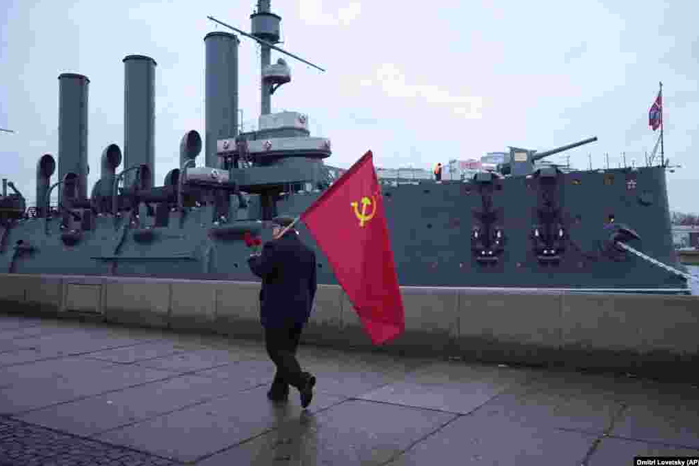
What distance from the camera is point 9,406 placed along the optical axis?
4977mm

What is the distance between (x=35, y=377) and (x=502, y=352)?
511 cm

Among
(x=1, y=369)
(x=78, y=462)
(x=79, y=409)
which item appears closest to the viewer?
(x=78, y=462)

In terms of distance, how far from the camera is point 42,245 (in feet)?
84.2

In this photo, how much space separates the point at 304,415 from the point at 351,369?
6.05 ft

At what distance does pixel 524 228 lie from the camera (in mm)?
15352

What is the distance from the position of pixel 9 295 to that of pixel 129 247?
10546 mm

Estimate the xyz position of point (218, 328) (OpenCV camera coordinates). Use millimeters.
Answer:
(-2031, 1484, 9009)

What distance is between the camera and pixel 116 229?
23.0 m

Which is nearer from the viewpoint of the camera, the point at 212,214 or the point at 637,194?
the point at 637,194

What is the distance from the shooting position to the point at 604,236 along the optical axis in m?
14.8

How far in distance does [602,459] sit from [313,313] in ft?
16.3

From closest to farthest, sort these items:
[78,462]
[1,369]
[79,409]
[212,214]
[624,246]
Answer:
[78,462]
[79,409]
[1,369]
[624,246]
[212,214]

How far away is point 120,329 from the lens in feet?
31.9

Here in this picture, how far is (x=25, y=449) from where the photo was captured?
12.8ft

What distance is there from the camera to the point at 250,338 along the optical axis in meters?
8.64

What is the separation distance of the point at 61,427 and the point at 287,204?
14.4m

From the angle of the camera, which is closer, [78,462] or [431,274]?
[78,462]

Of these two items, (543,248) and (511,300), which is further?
(543,248)

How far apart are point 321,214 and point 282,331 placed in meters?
1.07

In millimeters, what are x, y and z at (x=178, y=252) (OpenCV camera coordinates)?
(-6144, 705, 20781)

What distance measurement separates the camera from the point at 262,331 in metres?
8.48

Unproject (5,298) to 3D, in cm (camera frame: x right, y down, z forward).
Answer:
(-717, 136, 1207)
